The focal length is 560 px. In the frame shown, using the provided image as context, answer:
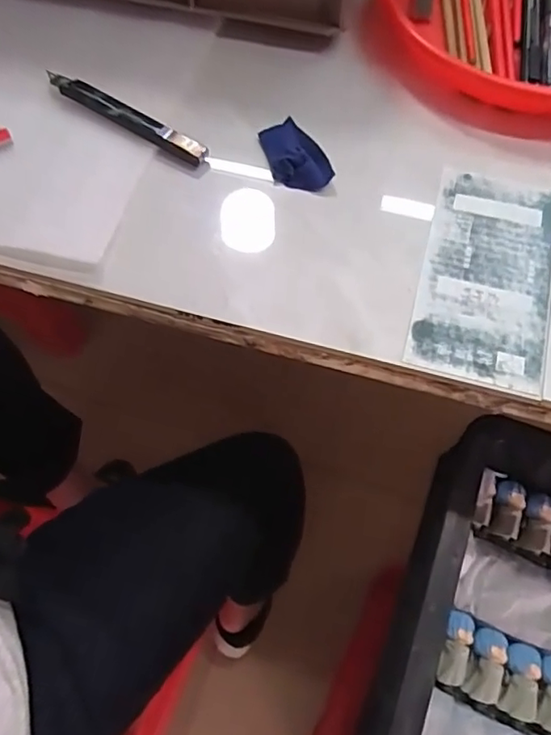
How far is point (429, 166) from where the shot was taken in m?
0.394

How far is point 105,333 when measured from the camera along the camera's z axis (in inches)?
40.22

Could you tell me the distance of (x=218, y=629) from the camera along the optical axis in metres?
0.848

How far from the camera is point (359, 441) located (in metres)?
1.025

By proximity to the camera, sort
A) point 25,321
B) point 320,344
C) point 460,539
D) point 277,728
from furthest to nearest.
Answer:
point 25,321 → point 277,728 → point 460,539 → point 320,344

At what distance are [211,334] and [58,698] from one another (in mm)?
296

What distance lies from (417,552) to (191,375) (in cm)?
63.4

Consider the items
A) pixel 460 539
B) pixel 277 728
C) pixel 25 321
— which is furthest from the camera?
pixel 25 321

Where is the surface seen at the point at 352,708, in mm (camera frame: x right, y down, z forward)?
(104, 461, 756)

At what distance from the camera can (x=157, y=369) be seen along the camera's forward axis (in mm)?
1044

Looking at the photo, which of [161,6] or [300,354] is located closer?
[300,354]

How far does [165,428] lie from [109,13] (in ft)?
2.447

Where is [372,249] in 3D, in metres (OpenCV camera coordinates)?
(0.064, -0.077, 0.365)

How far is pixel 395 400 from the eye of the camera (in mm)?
973

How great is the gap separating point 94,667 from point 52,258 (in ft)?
0.996

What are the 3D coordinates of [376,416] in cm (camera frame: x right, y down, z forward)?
(18.0, 8.7, 99.7)

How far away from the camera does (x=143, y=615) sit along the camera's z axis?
0.442 m

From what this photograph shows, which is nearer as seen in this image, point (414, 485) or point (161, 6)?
point (161, 6)

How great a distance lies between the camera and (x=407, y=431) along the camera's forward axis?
0.984m

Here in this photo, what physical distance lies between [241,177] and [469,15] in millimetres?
247

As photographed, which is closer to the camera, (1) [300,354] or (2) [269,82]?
(1) [300,354]

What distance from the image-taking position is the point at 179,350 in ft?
3.373

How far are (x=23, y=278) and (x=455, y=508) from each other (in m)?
0.357
